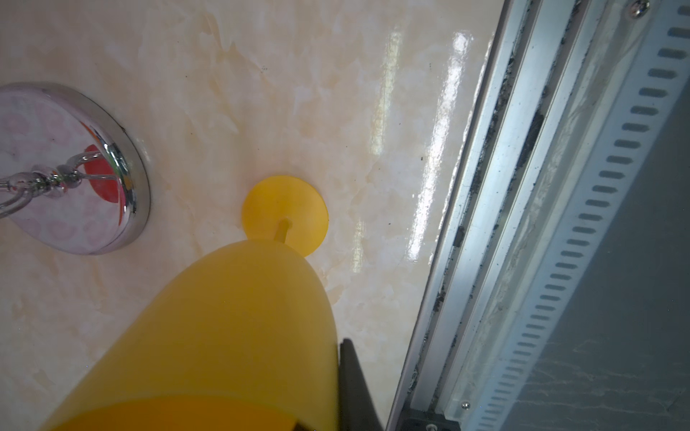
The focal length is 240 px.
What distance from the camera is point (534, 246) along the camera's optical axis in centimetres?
21.3

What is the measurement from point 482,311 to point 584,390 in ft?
0.495

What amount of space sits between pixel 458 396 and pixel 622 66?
0.318 metres

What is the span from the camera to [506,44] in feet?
0.555

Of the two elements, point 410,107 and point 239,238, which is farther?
point 239,238

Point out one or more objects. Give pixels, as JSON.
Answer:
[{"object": "yellow wine glass", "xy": [224, 335]}]

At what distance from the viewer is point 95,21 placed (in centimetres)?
18.6

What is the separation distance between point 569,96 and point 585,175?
6.1 centimetres

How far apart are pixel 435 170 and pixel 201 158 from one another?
0.668ft

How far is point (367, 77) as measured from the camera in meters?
0.183

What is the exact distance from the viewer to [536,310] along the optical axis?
23.4cm

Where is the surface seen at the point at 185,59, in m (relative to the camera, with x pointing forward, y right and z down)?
(0.189, -0.117, -0.115)

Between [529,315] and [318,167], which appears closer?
[318,167]

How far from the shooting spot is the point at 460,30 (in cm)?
16.9

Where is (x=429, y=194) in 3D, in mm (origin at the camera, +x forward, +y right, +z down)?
(208, 81, -17)

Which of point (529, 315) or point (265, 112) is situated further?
point (529, 315)

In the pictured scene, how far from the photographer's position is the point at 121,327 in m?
0.294

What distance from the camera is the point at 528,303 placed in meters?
0.232
